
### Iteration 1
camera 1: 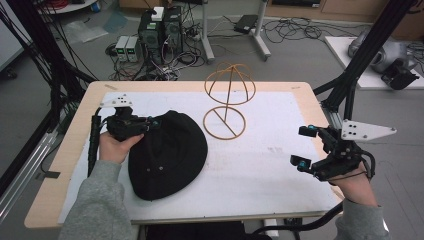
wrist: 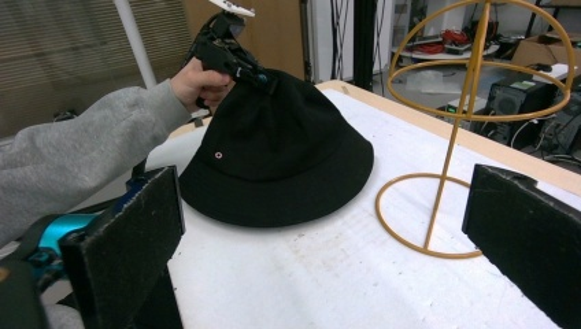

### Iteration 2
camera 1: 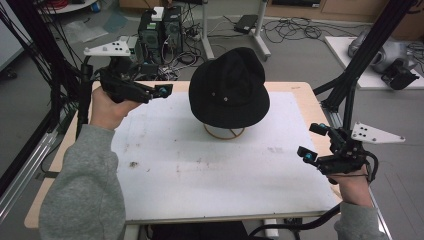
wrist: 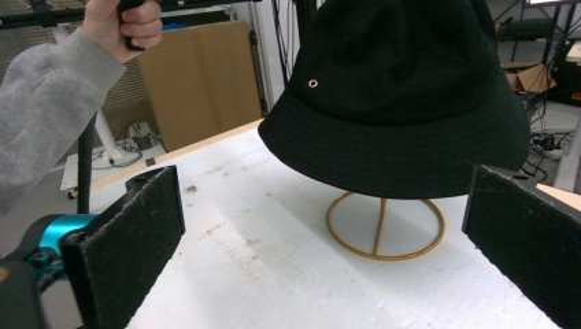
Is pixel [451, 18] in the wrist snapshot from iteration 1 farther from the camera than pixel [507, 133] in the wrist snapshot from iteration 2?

Yes

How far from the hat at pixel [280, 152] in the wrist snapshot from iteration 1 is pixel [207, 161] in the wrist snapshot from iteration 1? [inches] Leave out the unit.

4.4

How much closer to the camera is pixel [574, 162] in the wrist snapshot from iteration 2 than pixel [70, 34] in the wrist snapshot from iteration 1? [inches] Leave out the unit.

27.1

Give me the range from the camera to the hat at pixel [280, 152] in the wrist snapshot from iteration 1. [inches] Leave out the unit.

17.2

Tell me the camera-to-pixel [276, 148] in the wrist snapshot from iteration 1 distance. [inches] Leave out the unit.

17.2

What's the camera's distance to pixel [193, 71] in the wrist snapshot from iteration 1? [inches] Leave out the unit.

17.5

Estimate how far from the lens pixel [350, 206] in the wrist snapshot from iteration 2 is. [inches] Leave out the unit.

17.9

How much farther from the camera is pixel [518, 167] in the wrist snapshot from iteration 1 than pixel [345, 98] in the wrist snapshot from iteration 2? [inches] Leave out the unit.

7.6

